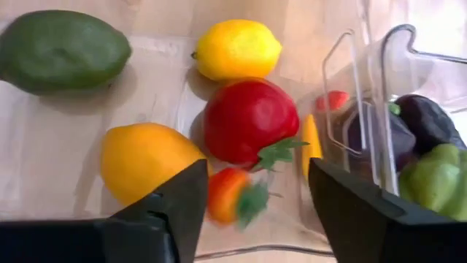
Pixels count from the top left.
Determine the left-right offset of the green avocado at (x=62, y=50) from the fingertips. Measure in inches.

4.4 to the left

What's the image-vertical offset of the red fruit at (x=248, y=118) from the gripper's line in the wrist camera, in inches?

0.4 up

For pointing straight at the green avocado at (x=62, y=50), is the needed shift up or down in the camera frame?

up

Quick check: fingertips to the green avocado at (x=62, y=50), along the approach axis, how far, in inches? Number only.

2.1

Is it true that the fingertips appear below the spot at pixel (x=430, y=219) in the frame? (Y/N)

N

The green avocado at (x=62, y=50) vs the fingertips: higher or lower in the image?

higher

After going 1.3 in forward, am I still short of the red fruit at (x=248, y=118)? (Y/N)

Y

